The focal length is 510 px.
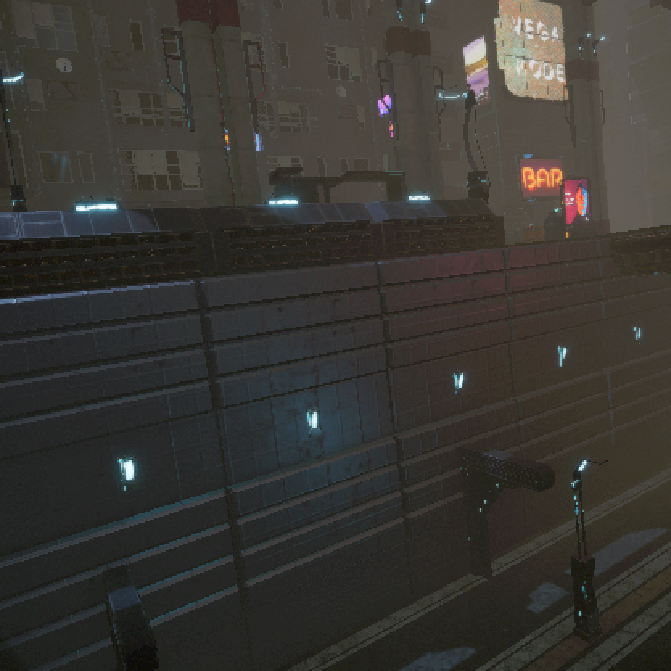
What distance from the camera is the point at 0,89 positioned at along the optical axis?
49.1ft

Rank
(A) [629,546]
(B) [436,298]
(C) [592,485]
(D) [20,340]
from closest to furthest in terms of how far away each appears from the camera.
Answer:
(D) [20,340] → (B) [436,298] → (A) [629,546] → (C) [592,485]

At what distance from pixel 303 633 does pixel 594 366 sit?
16610mm

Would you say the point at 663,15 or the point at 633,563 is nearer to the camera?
the point at 633,563

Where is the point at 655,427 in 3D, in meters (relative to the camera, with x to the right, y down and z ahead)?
(15.87, 4.54, 25.63)

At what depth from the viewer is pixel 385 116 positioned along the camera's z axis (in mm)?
29034

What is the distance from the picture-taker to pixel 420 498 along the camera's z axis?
18151 mm

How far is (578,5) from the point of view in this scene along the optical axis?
1129 inches

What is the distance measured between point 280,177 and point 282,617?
1497 centimetres

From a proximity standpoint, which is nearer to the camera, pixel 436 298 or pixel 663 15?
pixel 436 298

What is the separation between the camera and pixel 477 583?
18.9m

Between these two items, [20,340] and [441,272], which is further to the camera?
[441,272]

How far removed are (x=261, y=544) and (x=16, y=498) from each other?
6586mm

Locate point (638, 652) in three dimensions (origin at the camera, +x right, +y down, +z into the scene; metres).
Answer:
(8.60, 9.01, 14.79)

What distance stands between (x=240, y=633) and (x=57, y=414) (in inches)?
327

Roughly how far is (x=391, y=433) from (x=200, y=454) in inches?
266

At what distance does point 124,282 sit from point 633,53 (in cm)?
6004

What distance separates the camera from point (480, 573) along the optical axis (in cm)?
1929

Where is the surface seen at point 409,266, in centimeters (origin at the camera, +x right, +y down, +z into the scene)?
(254, -238, 1763)

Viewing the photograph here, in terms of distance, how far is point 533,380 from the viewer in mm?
21293

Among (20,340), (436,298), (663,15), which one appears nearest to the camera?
(20,340)

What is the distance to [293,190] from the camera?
63.4 ft

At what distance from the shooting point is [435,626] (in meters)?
16.8
